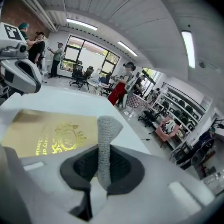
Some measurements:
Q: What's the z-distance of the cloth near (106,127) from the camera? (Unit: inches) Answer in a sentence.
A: From where the picture was taken, the cloth near (106,127) is about 3.8 inches away.
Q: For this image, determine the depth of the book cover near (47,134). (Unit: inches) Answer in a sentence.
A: Measured from the camera, the book cover near (47,134) is 3.6 inches away.
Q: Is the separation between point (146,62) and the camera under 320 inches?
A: Yes.
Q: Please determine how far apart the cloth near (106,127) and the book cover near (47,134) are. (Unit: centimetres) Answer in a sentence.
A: The distance separating the cloth near (106,127) and the book cover near (47,134) is roughly 12.4 centimetres.
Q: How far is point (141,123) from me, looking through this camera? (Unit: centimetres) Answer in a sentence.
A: Measured from the camera, point (141,123) is 263.7 centimetres away.
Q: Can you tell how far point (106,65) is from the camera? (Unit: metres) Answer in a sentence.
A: The estimated depth of point (106,65) from the camera is 3.942 metres.
